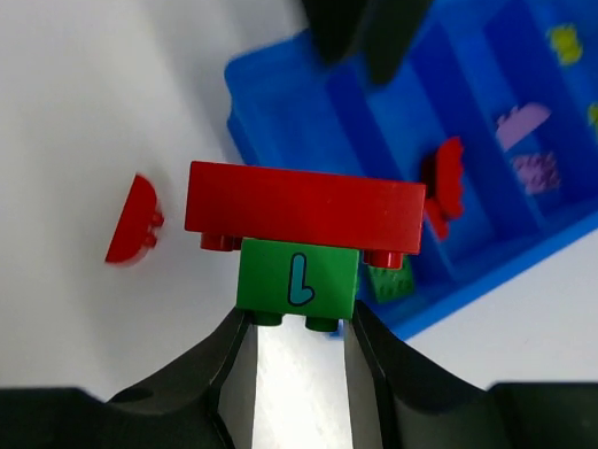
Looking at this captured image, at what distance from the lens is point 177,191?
0.337 meters

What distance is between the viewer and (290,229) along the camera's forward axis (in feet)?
0.393

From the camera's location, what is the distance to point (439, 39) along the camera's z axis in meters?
0.345

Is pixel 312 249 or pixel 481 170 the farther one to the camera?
pixel 481 170

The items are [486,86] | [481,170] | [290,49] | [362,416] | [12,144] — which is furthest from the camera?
[486,86]

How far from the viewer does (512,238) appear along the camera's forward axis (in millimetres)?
358

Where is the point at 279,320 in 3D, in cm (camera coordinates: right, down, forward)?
(-0.5, 2.7, 12.4)

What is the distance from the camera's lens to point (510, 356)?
1.201 ft

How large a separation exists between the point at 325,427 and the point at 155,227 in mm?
192

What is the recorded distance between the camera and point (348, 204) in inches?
4.72

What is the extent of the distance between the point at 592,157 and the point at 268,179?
1.122 ft

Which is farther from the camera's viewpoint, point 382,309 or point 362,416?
point 382,309

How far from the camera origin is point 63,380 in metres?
0.301

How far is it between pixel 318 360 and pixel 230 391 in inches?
10.03

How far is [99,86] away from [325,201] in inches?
11.21

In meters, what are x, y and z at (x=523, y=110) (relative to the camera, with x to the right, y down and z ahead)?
(0.185, -0.093, 0.369)

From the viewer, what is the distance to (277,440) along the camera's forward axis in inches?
12.59

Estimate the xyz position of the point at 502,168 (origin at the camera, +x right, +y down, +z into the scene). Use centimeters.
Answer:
(15.3, -4.2, 33.7)

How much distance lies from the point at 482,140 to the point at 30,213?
333mm

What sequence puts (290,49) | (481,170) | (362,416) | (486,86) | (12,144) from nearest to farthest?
(362,416)
(290,49)
(12,144)
(481,170)
(486,86)

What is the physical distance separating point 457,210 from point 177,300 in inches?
8.57

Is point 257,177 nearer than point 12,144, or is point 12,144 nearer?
point 257,177

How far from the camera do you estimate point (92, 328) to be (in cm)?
31.0
